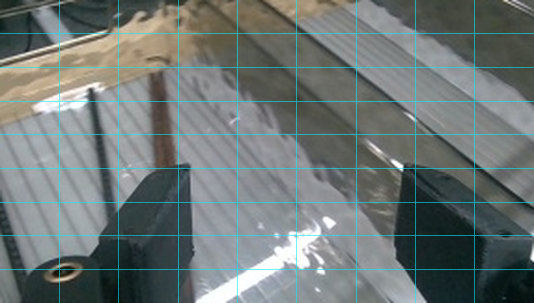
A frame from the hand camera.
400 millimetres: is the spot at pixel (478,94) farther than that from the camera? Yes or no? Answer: No
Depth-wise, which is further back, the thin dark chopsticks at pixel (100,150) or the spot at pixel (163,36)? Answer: The spot at pixel (163,36)
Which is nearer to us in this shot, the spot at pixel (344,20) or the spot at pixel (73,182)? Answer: The spot at pixel (73,182)
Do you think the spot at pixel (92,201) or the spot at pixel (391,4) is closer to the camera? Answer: The spot at pixel (92,201)
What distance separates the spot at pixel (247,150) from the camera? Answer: Approximately 255 millimetres
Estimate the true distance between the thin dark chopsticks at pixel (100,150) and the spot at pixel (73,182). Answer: Approximately 25 millimetres
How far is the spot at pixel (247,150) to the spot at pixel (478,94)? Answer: Approximately 189 millimetres
